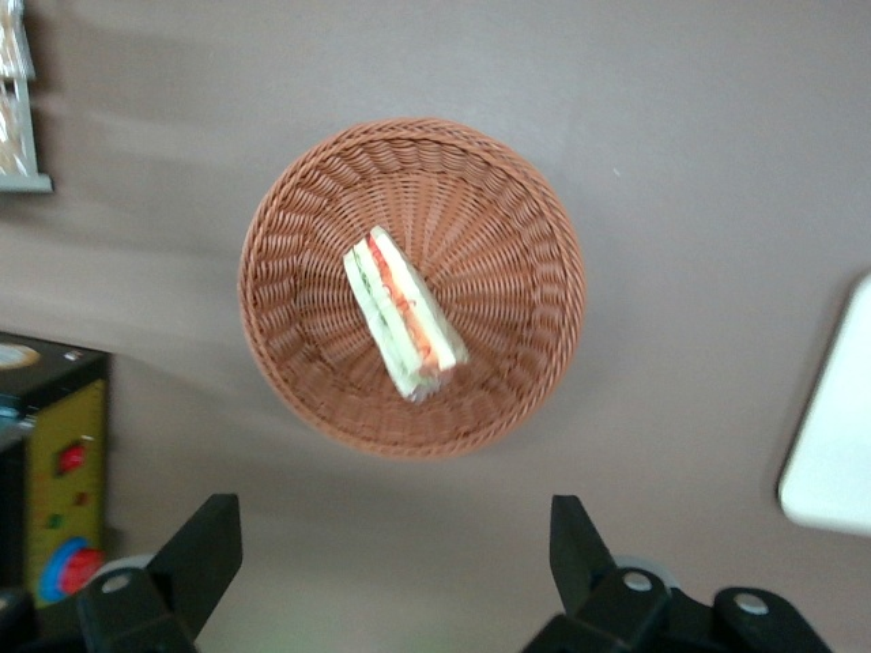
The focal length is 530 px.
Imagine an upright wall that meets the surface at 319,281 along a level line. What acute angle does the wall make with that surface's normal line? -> about 5°
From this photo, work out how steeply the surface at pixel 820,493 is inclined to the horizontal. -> about 1°
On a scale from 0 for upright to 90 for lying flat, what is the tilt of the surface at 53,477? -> about 2°
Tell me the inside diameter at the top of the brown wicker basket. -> about 27.3 cm
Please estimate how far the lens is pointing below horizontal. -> about 76°
